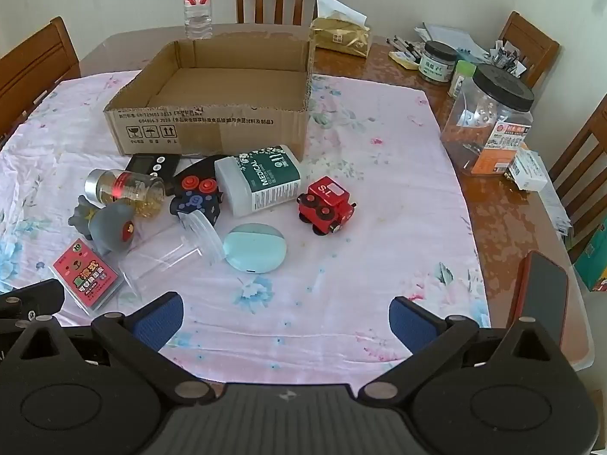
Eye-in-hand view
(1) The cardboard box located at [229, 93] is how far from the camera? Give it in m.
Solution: about 0.466 metres
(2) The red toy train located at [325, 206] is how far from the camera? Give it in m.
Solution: about 0.318 metres
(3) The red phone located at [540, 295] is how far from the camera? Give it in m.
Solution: about 0.275 metres
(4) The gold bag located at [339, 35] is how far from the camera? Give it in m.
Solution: about 0.585 metres
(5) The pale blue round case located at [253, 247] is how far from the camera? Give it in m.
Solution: about 0.294 metres
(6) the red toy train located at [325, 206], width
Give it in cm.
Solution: about 5.2 centimetres
